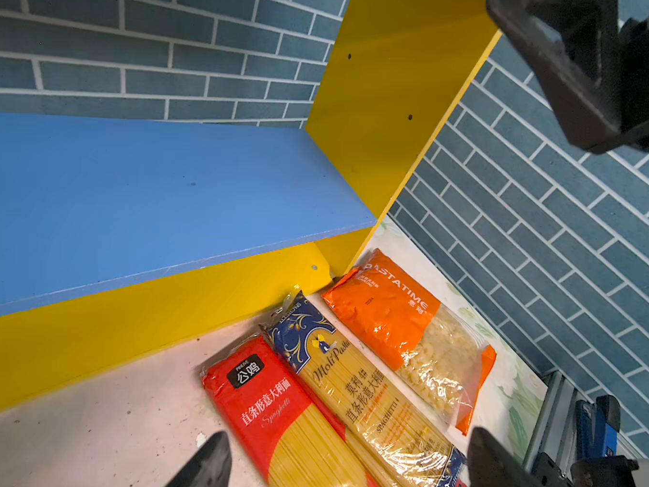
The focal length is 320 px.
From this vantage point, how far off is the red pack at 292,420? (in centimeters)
34.5 centimeters

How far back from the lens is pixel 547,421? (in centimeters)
52.5 centimeters

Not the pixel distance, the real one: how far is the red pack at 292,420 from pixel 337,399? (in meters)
0.054 meters

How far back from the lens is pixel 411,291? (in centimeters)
53.1 centimeters

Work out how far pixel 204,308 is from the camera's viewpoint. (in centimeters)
41.7 centimeters

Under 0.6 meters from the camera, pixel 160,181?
Yep

